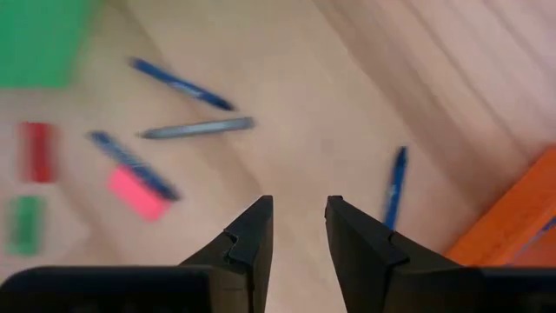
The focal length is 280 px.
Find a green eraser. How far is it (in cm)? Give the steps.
Pixel: (25, 223)
Edge pixels: (25, 255), (28, 195)
Size in the image = √((28 - 25)² + (255 - 195)²) = 60 px
Actual size ≈ 5.0 cm
Depth = focal length · actual size / size in the image = 280 · 5.0 / 60 = 23.3 cm
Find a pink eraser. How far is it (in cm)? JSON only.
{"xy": [137, 193], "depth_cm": 22.1}
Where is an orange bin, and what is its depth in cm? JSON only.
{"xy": [512, 216], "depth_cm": 16.0}
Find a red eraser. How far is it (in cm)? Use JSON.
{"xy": [36, 152], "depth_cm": 22.9}
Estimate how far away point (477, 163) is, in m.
0.19
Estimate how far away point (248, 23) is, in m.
0.21
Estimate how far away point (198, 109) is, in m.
0.22
